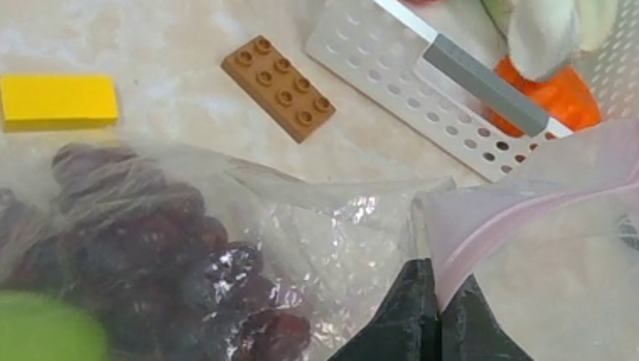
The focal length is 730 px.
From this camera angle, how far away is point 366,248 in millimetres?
398

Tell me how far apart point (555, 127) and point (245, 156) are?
6.93 inches

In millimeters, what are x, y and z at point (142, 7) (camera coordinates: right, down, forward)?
(-97, -97, 432)

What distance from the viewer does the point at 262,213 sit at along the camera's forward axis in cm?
37.7

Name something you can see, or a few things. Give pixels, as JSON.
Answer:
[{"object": "zip-top bag", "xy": [589, 294]}]

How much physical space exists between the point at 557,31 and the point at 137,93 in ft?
0.783

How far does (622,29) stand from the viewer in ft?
1.801

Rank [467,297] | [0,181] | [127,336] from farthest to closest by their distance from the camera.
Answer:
1. [0,181]
2. [127,336]
3. [467,297]

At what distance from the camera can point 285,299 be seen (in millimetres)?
339

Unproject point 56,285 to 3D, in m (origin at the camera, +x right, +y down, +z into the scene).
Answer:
(-0.102, 0.042, 0.306)

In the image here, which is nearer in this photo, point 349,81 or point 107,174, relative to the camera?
point 107,174

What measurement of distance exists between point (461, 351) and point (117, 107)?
329 mm

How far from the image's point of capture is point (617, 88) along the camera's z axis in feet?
1.659

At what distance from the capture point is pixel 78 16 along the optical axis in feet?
1.355

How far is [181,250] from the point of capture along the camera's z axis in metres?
0.323

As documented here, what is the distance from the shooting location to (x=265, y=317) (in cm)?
32.7

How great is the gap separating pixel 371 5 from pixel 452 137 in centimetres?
10.4

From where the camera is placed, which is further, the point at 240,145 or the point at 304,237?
the point at 240,145
